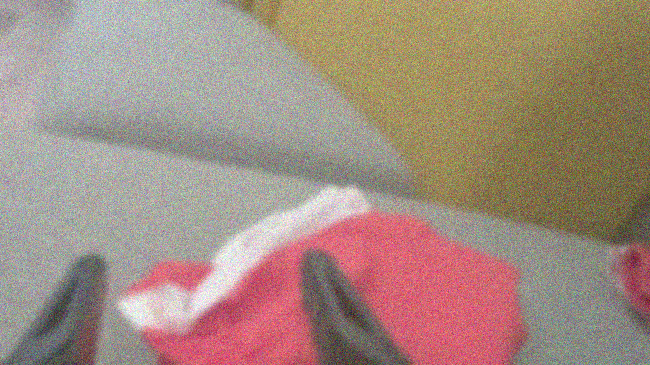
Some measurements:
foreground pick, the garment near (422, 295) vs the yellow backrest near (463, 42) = garment
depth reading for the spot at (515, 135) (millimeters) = 761
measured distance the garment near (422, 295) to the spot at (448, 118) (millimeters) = 550
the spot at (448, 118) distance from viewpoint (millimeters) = 848
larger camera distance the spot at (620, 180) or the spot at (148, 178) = spot at (620, 180)
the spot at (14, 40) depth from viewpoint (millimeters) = 1698
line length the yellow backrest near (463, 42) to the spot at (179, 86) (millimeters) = 453
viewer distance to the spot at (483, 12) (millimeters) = 844
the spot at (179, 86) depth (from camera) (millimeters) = 680
